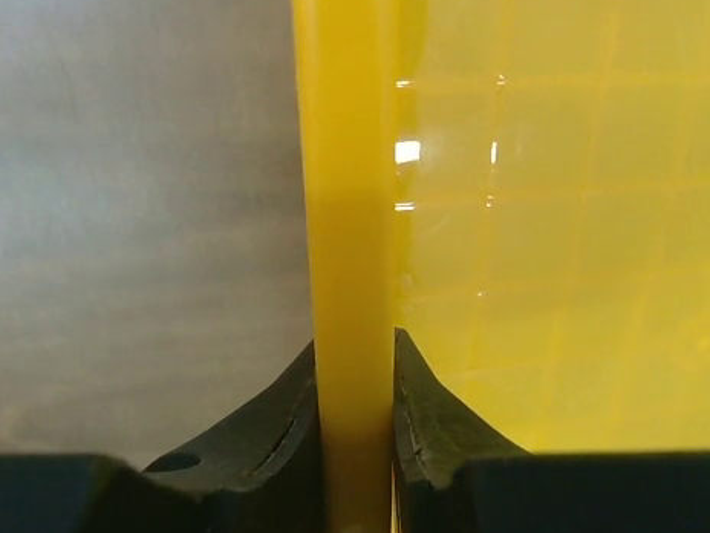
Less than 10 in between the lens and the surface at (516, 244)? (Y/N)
Y.
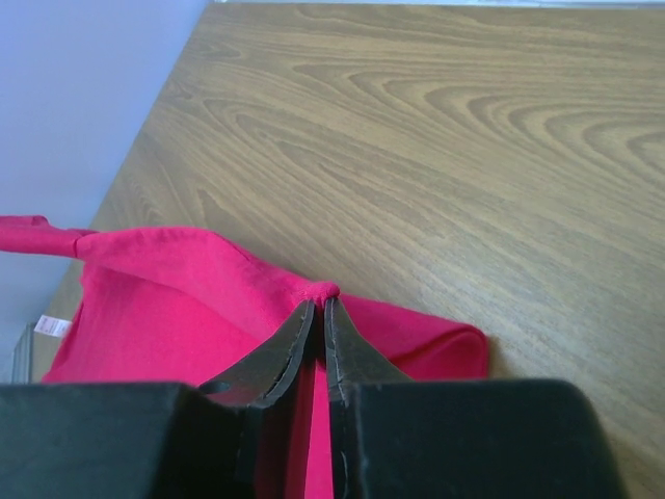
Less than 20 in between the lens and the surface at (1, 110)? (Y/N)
N.
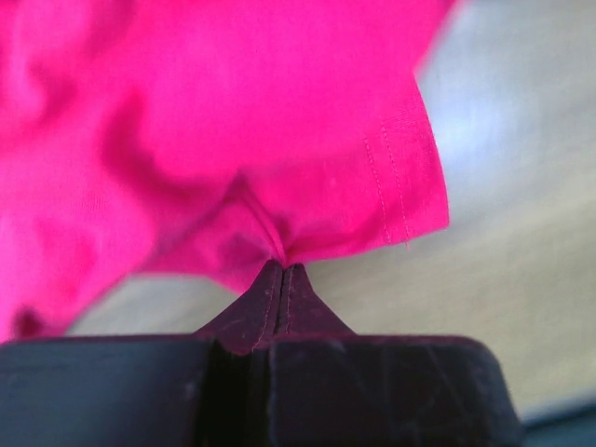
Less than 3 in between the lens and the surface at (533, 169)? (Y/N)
N.
